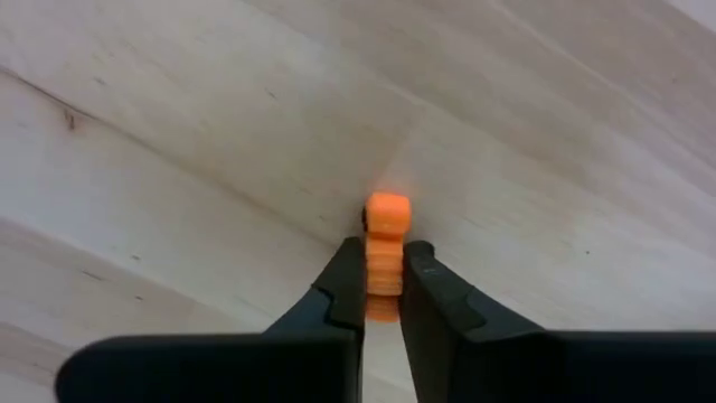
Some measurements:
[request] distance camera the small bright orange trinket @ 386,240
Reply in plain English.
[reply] The small bright orange trinket @ 386,240 lies at roughly 10.0 cm from the camera.
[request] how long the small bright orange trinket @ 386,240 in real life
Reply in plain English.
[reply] The span of the small bright orange trinket @ 386,240 along its longest direction is 3.5 cm.
